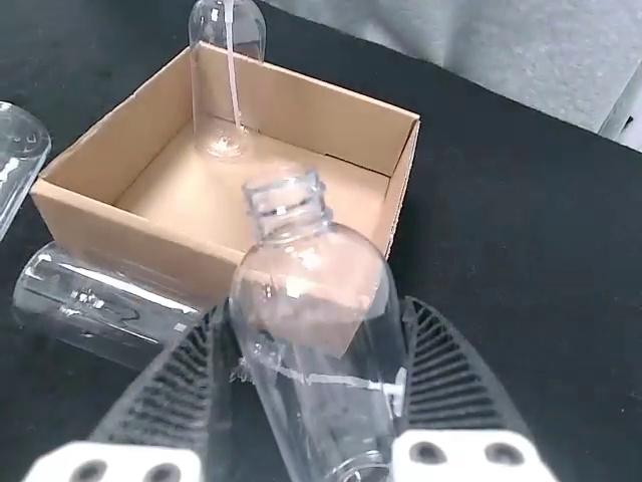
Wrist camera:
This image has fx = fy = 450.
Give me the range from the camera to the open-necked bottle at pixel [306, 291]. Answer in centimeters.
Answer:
10.8 cm
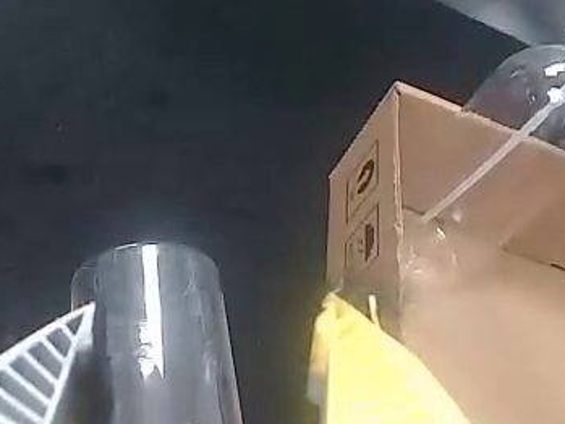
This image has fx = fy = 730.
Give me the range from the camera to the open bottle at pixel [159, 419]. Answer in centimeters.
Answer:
17.2 cm
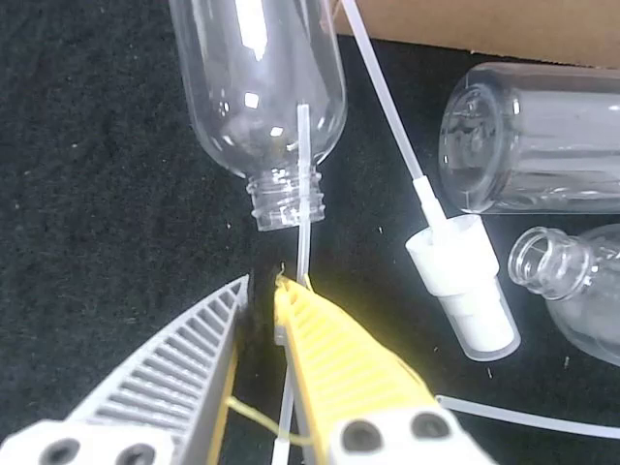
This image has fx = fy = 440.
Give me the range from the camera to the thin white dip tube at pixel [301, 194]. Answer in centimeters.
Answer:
11.2 cm
